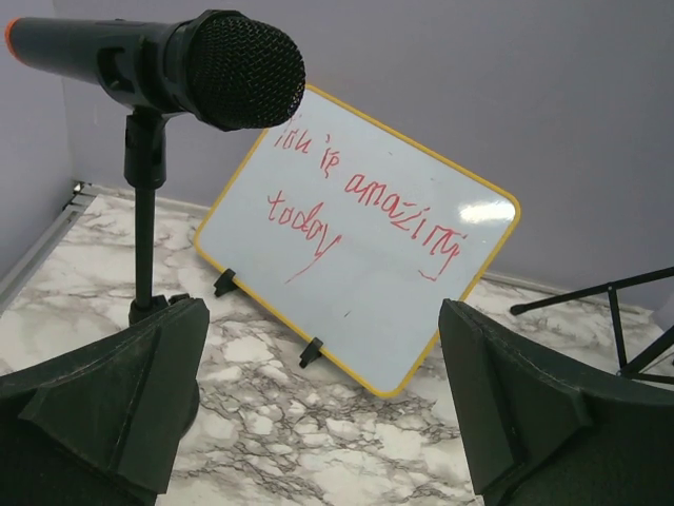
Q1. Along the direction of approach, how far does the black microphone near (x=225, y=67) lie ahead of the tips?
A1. 8.8 centimeters ahead.

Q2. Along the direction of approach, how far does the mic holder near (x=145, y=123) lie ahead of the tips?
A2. 12.3 centimeters ahead.

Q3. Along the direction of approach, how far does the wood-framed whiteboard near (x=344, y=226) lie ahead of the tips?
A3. 28.5 centimeters ahead.

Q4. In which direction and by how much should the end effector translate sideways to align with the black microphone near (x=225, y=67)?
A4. 4.1 centimeters left.

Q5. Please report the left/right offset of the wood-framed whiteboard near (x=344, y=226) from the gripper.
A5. Maybe 1.2 centimeters right.

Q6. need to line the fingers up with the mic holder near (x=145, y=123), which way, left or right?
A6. left

